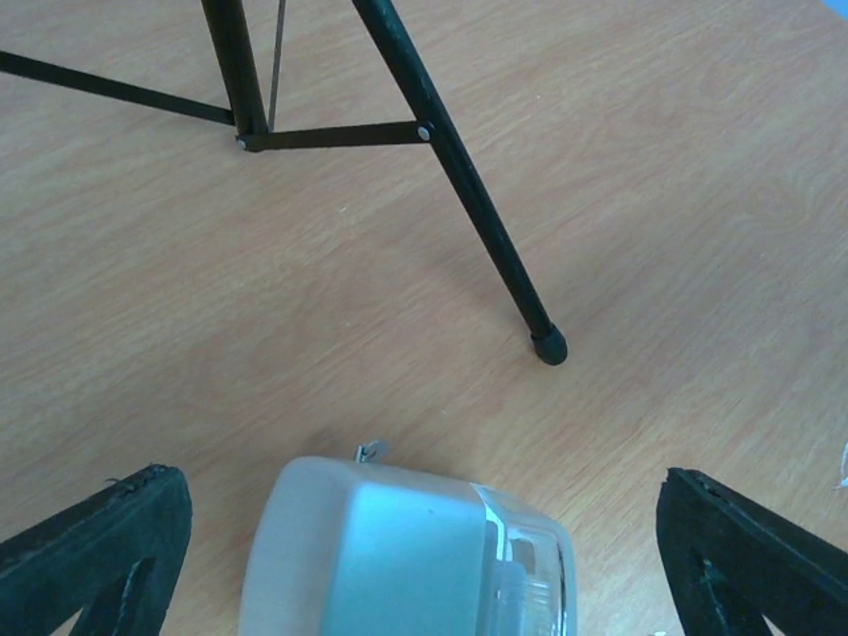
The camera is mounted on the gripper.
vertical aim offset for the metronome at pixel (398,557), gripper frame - Down 1 millimetre
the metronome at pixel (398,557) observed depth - 85 millimetres
